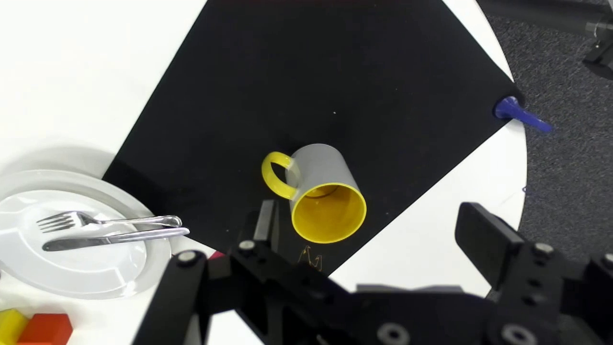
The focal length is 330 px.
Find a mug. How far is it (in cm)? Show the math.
Position in the image: (313, 204)
Opposite edges: (295, 152), (340, 240)
Apparent size = sqrt((340 - 295)**2 + (240 - 152)**2) = 99 px
Actual size ~ 12.0 cm
Distance = focal length * actual size / apparent size = 330 * 12.0 / 99 = 40.0 cm
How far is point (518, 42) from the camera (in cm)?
113.3
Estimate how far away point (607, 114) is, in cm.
131.7
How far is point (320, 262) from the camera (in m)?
0.538
